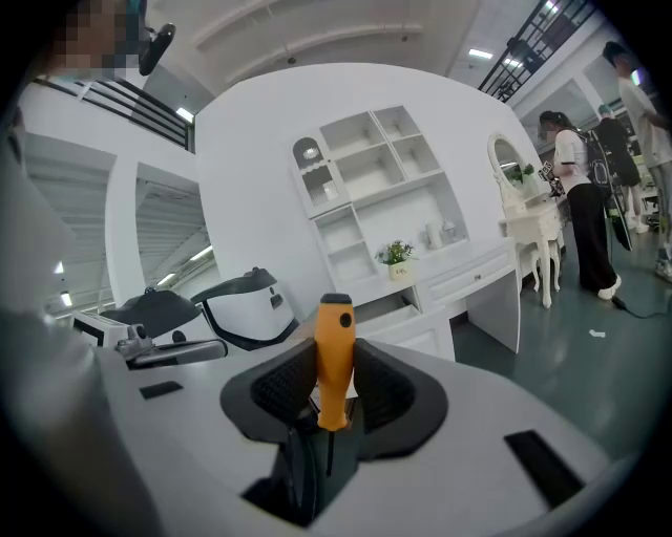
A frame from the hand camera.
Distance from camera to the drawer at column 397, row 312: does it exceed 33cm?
yes
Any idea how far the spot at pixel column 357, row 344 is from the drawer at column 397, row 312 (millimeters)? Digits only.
671
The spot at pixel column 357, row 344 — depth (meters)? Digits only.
0.100
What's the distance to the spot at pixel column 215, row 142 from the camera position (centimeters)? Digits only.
132.1
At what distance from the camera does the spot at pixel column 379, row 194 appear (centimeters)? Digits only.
100.7
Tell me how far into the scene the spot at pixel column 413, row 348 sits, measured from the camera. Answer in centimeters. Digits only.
40.2
